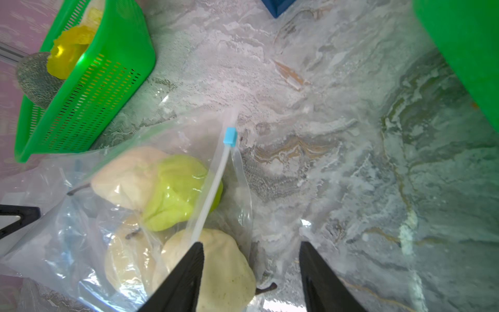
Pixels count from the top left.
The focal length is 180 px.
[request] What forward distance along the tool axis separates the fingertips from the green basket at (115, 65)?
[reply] 25.1 cm or so.
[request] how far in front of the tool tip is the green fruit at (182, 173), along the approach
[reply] 9.4 cm.
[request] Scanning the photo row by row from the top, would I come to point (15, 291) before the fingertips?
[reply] No.
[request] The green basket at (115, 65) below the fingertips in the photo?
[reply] No.
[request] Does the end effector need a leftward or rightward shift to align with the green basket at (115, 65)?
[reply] The answer is left.
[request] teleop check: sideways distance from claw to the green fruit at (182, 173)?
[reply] Maybe 7.2 cm to the left.
